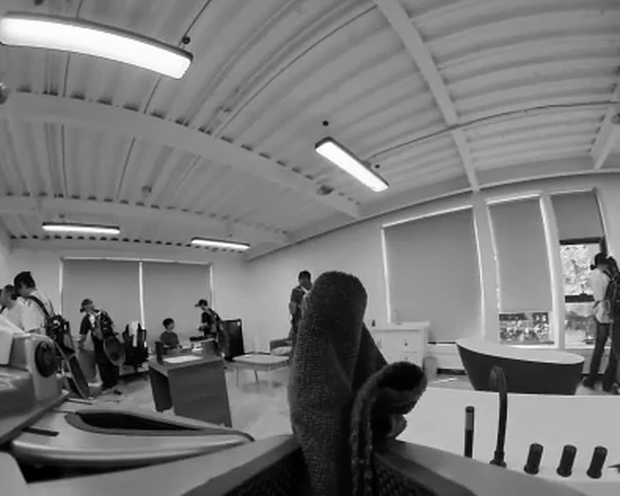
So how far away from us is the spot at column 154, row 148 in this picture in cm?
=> 240
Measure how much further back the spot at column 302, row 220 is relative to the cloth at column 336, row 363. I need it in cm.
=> 454
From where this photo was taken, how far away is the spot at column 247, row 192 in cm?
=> 354
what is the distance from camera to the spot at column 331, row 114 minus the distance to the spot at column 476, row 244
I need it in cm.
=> -86
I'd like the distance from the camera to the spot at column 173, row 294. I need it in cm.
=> 470
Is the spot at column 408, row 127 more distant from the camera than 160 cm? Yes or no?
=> yes
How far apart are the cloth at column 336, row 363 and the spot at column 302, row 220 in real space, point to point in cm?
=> 458
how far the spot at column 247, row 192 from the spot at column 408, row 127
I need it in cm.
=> 226
